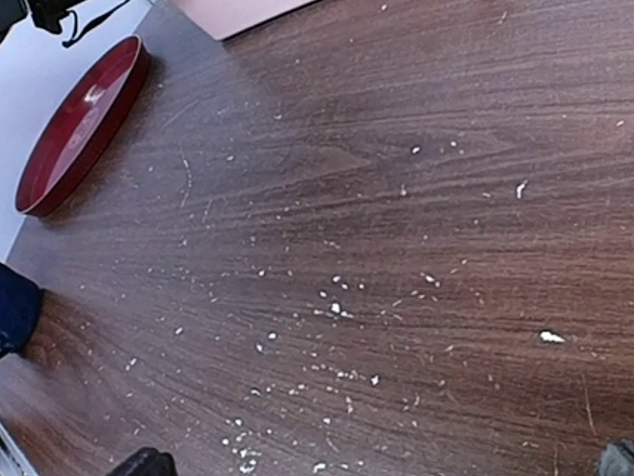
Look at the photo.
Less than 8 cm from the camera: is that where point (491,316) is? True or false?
False
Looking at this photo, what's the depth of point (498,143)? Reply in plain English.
Maybe 22.4 cm.
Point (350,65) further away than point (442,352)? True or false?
True
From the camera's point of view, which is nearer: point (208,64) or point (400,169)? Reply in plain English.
The nearer one is point (400,169).
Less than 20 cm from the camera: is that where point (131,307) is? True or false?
False
